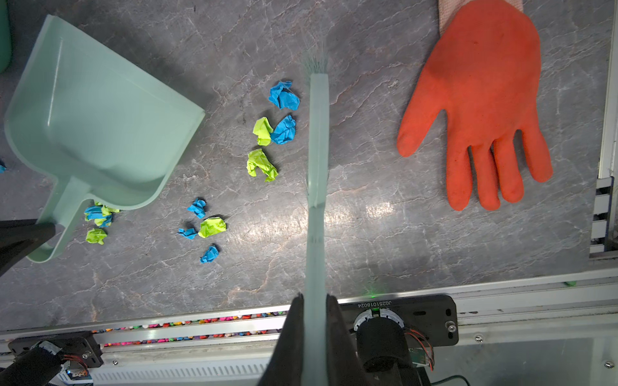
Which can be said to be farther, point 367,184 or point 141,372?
point 141,372

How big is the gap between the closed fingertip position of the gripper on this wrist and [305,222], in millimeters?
181

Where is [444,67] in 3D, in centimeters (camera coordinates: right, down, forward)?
(11.9, -10.0, 19.6)

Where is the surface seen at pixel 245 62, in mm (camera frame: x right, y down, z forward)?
(-73, -125, 234)

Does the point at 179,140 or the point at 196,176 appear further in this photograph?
the point at 196,176

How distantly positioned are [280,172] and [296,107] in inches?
2.88

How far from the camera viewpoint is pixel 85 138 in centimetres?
23.6

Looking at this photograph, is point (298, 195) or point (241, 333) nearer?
point (298, 195)

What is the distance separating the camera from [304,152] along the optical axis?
252 mm

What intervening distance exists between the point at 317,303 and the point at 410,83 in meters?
0.218

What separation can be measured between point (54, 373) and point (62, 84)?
1.618 feet

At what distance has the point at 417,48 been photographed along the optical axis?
0.688 ft

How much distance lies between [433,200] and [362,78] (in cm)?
14.9

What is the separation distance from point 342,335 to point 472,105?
0.218 m

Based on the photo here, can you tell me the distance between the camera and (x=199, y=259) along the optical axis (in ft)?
1.028

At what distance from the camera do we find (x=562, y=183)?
0.225 metres

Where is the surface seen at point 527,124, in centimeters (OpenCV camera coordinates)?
(19.5, -5.2, 19.6)

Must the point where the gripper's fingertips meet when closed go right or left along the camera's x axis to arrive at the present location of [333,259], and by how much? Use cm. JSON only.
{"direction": "right", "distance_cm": 2.8}

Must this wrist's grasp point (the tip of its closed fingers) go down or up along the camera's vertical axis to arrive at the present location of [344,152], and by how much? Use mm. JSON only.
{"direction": "up", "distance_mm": 86}

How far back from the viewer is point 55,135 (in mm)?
232

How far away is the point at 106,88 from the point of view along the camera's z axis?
22.1 cm

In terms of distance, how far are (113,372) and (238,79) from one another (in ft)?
1.822

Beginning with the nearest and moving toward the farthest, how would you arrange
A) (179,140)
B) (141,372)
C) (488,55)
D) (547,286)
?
(488,55) → (179,140) → (547,286) → (141,372)

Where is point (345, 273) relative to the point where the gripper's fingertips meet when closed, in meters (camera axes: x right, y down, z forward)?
(0.044, 0.059, 0.194)

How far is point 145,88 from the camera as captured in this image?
22.1 cm

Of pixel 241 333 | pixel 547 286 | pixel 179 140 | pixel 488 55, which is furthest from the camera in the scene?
pixel 241 333

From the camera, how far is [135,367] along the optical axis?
0.398m
